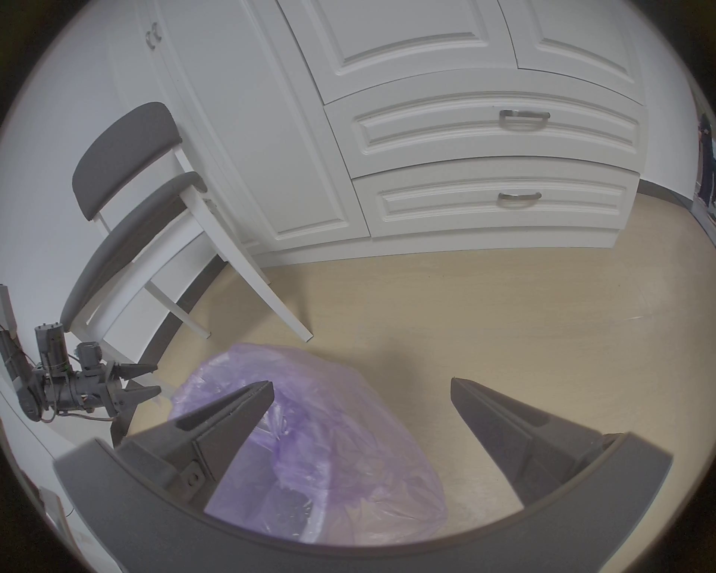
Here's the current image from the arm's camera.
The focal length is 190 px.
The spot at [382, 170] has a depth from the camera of 40 cm.
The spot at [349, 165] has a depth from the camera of 41 cm.
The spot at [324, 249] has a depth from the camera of 66 cm.
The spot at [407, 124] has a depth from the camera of 31 cm.
